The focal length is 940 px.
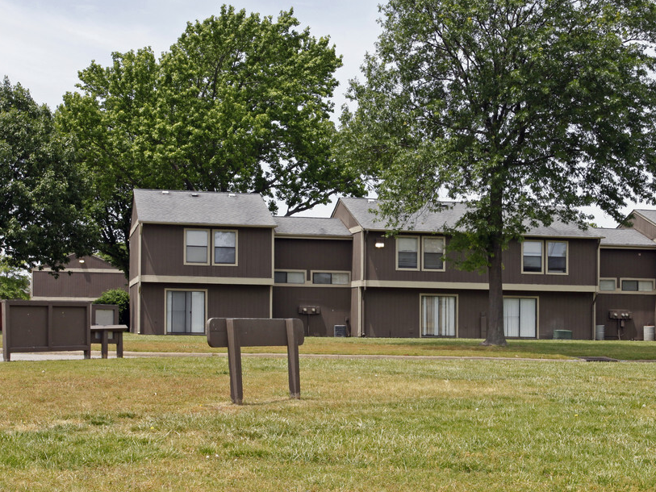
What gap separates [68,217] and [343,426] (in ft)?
120

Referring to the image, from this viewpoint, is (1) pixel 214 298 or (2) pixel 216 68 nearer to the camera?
(1) pixel 214 298

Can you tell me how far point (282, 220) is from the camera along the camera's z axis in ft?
151

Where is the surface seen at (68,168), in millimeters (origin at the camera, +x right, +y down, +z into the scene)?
(-12194, -3641, 45112)

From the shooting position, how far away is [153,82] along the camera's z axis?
52.8 m

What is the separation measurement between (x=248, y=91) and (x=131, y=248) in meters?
11.3

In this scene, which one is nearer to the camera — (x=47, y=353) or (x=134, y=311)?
(x=47, y=353)

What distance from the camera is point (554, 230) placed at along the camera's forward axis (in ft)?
148

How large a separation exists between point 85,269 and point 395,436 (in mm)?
56880

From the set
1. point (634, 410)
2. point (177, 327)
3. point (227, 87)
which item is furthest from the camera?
point (227, 87)

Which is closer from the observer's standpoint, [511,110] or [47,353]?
[47,353]

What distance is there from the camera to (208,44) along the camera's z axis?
174ft

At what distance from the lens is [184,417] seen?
9.78m

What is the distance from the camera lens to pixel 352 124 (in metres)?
29.8

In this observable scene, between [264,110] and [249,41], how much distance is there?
14.8ft

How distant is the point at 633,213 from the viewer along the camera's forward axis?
29.9 metres

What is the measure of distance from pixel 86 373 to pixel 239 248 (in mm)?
28965

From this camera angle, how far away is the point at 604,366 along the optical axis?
18.3 meters

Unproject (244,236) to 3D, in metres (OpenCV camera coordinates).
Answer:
(-3.77, -0.42, 42.54)

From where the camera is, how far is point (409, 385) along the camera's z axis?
44.3 ft

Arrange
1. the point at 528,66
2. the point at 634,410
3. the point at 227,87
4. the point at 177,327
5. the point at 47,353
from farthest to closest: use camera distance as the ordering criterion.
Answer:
the point at 227,87 → the point at 177,327 → the point at 528,66 → the point at 47,353 → the point at 634,410

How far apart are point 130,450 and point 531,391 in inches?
255

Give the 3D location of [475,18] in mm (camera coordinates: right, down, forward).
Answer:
(4444, -6869, 27929)
